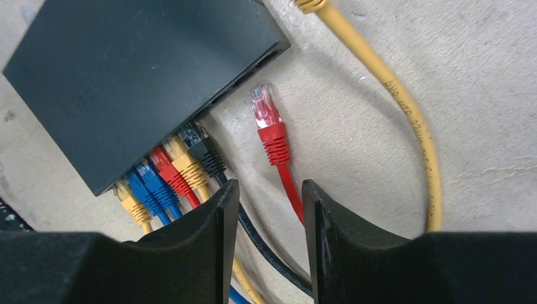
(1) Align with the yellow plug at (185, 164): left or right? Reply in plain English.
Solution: Should be left.
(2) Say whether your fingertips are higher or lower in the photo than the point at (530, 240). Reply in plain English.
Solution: In the photo, the fingertips appear higher than the point at (530, 240).
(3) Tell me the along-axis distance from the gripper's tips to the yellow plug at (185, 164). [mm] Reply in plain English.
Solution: Estimated 25 mm.
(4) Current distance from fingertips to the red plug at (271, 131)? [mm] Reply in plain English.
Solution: 39 mm away.
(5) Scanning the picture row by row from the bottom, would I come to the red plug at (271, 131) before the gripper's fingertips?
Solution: No.
